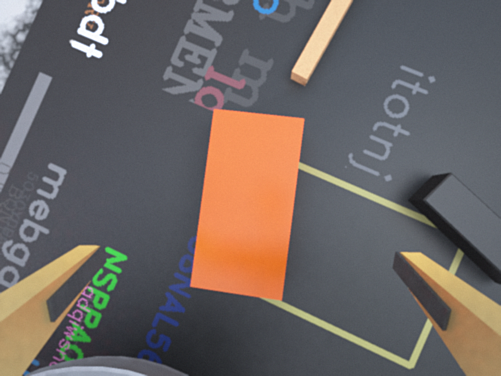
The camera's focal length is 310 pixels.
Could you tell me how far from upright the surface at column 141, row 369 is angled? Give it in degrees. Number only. 6
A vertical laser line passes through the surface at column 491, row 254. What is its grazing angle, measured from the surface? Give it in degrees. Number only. 89
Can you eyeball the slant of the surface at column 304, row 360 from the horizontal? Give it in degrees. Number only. 0
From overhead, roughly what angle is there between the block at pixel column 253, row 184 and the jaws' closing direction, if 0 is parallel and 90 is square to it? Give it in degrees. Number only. 84
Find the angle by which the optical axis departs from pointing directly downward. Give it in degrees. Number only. 5
